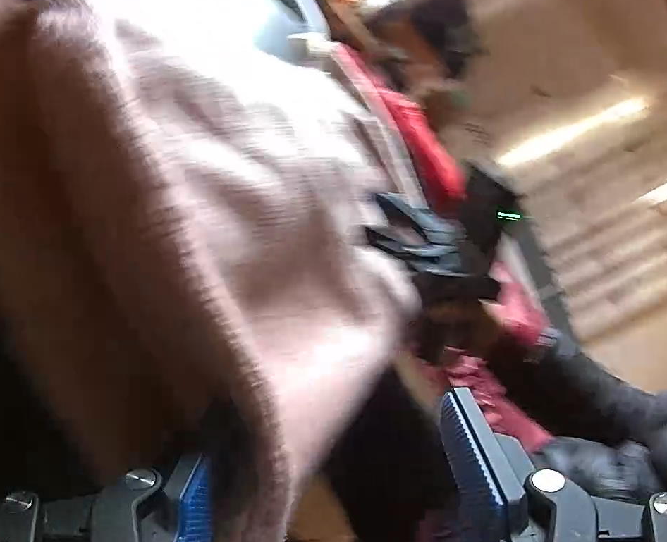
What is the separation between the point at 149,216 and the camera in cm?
9.5

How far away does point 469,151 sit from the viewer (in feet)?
9.70

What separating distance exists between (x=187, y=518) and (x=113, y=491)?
0.02 m

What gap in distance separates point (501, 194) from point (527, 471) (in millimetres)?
316

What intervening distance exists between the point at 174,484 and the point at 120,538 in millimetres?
18

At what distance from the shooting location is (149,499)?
0.07 m

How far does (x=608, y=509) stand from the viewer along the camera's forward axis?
2.43 inches

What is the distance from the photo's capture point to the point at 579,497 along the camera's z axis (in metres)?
0.06

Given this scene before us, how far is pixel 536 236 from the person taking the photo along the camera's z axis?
3009mm

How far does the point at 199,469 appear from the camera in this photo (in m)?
0.08

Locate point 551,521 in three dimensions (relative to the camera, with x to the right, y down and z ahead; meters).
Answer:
(0.038, 0.044, 0.060)

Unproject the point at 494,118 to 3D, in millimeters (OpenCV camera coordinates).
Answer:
(1140, -1088, 2805)

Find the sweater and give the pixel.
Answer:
(157,225)

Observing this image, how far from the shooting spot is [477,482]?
7.9 cm
